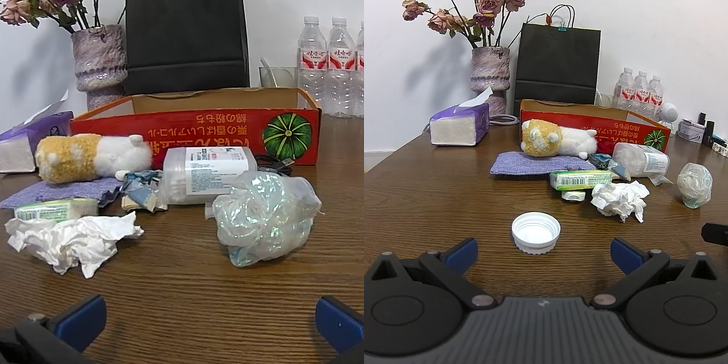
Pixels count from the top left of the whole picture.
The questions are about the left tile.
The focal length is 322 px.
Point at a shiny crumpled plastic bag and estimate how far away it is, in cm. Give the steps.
Pixel: (265, 218)
Edge pixels: (256, 170), (279, 257)
Span in pixels = √((279 - 256)² + (257 - 170)²) = 90 px
Real span ≈ 5.9 cm
Depth = focal length · real span / span in pixels = 322 · 5.9 / 90 = 21.1 cm
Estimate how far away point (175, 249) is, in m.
0.237
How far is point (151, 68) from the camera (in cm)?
60.7
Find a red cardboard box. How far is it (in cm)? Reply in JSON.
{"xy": [206, 135], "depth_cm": 37.2}
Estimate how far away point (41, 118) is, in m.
0.442
